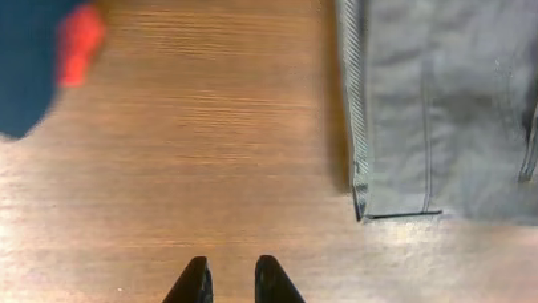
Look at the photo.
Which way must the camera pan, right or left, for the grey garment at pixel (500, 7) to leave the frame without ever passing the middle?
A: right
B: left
B: left
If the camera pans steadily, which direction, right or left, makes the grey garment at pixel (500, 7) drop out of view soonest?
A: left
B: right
A: left
